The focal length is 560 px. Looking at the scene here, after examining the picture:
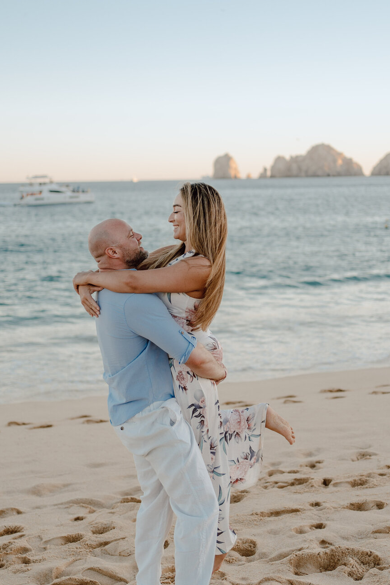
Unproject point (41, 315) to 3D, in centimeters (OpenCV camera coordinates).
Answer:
(-349, 51, 1295)

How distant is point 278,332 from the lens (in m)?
10.4

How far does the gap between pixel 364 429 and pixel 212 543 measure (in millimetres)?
3235

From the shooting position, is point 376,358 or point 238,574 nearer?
point 238,574

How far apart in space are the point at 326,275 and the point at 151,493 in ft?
52.5

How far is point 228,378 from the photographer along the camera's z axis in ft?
25.1

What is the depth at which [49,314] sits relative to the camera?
42.5 ft

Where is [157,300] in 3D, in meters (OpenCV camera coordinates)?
(-0.15, 0.03, 2.24)

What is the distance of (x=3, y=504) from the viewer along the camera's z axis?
408cm

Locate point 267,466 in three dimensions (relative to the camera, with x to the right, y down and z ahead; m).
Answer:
(0.58, 1.38, 4.56)

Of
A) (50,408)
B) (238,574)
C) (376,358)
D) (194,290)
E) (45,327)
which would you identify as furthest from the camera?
(45,327)

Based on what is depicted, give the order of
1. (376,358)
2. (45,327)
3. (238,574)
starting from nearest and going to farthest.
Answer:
(238,574) < (376,358) < (45,327)

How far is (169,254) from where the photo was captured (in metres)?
2.46

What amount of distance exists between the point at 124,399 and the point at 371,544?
171 centimetres

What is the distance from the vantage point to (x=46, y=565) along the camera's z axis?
3.14 m

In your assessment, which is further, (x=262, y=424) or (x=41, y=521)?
(x=41, y=521)

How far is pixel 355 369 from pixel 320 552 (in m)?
5.21

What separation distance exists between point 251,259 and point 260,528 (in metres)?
19.1

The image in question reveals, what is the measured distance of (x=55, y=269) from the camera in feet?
68.9

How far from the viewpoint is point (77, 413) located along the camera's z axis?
6316 millimetres

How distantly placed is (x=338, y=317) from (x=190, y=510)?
9.70 m

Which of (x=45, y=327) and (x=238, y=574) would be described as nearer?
(x=238, y=574)

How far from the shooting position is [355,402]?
6.10 metres
